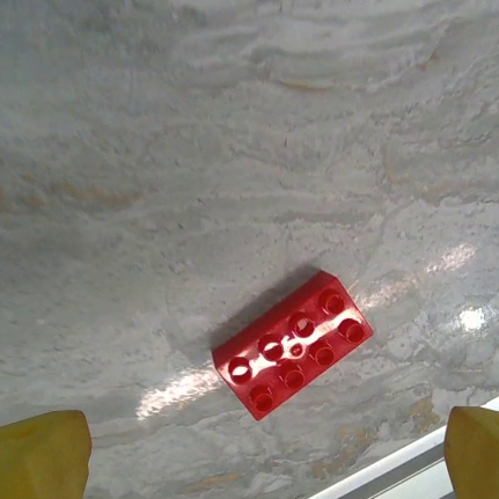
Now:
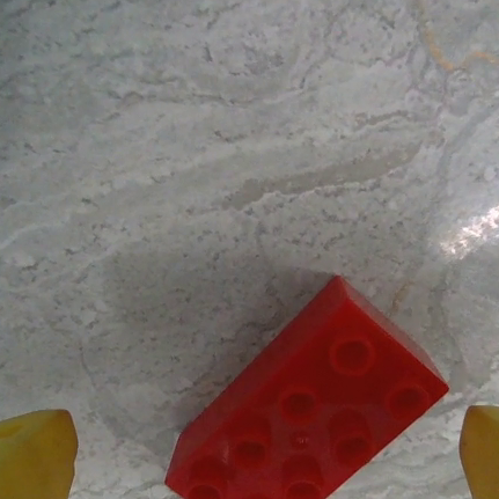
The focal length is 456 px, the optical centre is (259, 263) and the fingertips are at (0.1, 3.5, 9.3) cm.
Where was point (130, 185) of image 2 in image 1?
[226, 198]
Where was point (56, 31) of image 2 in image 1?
[211, 110]
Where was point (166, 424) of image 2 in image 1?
[204, 344]
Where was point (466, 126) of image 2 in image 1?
[395, 209]
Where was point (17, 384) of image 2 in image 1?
[117, 302]
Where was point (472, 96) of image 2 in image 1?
[401, 196]
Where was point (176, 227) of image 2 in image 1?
[245, 226]
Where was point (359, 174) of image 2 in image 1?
[344, 220]
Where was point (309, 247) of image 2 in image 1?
[312, 252]
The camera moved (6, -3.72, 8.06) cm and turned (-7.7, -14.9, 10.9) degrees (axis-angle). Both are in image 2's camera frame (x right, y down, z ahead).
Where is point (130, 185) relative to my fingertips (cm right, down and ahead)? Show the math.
In image 1: (226, 198)
Lens distortion: small
Corrected for the turn = (226, 198) rotated by (7.7, 14.9, -10.9) degrees = (328, 129)
Parallax in x = 328 - 130 = 198 px
Pixels from centre = 328 - 259 = 69 px
Depth = (focal length * move right - pixels from centre * move ahead) / parallax = (456 * 6 - 69 * 8.06) / 198 = (2736 - 556.14) / 198 = 2179.86 / 198 = 11.0 cm
Right of the camera = (x - centre x) * depth / focal length = (130 - 259) * 11.0 / 456 = -3.1 cm
Down from the camera = (y - centre y) * depth / focal length = (185 - 263) * 11.0 / 456 = -1.9 cm
From the fingertips = (right, down, depth) - fingertips = (-3.1, -1.9, 11.0) - (0.1, 3.5, 9.3) = (-3.2, -5.4, 1.7) cm
Between the fingers? no
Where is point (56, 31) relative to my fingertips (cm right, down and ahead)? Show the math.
In image 1: (211, 110)
Lens distortion: small
Corrected for the turn = (211, 110) rotated by (7.7, 14.9, -10.9) degrees = (295, 40)
Parallax in x = 295 - 56 = 239 px
Pixels from centre = 295 - 259 = 36 px
Depth = (focal length * move right - pixels from centre * move ahead) / parallax = (456 * 6 - 36 * 8.06) / 239 = (2736 - 290.16) / 239 = 2445.84 / 239 = 10.2 cm
Right of the camera = (x - centre x) * depth / focal length = (56 - 259) * 10.2 / 456 = -4.5 cm
Down from the camera = (y - centre y) * depth / focal length = (31 - 263) * 10.2 / 456 = -5.2 cm
From the fingertips = (right, down, depth) - fingertips = (-4.5, -5.2, 10.2) - (0.1, 3.5, 9.3) = (-4.6, -8.7, 0.9) cm
Between the fingers? no
